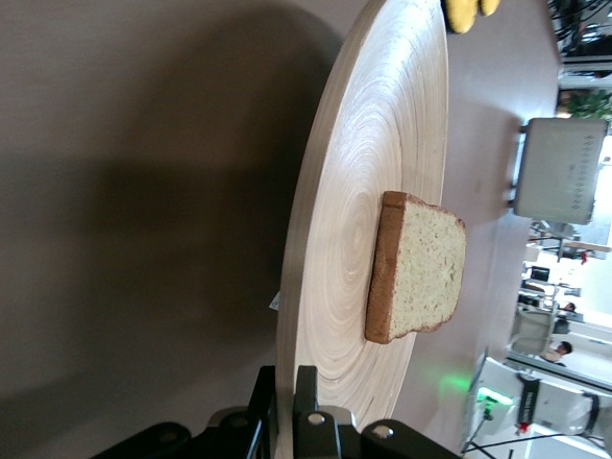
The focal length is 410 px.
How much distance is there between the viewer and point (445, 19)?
16.90 inches

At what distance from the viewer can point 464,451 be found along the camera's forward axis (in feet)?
3.595

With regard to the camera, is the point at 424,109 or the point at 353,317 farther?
the point at 424,109

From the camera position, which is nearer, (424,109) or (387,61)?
(387,61)

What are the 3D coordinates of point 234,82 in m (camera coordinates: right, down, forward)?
(-0.036, -0.074, 0.206)

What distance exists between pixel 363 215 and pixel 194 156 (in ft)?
0.340

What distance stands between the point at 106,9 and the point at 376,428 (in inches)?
6.70

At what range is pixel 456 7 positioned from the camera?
41.4 centimetres

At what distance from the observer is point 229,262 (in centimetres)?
22.4

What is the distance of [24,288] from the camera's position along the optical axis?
14.3 cm

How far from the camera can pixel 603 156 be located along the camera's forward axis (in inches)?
35.08

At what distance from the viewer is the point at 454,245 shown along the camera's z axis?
334mm

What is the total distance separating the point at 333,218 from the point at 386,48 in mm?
94

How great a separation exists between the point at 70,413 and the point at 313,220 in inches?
5.05

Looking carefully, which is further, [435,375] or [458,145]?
[435,375]

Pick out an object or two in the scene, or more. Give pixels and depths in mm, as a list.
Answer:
- bread (425,270): 294 mm
- plate (353,222): 234 mm

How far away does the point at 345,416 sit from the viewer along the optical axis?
0.417 ft

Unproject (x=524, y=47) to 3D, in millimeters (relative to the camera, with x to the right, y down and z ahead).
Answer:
(477, -396, 870)
